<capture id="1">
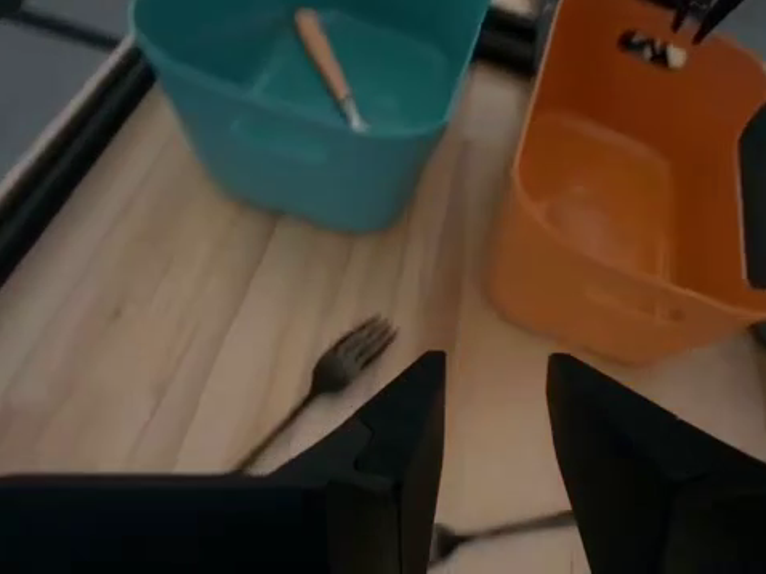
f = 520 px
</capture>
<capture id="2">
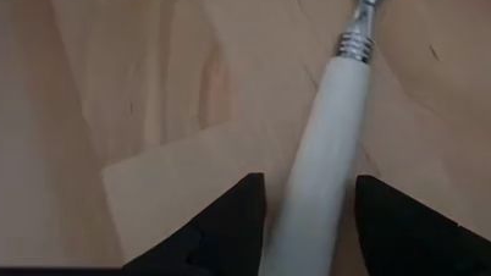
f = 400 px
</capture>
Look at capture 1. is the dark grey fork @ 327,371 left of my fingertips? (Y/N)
Y

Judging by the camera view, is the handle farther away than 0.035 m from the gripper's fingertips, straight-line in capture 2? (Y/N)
N

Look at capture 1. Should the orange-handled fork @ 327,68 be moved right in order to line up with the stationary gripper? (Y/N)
Y

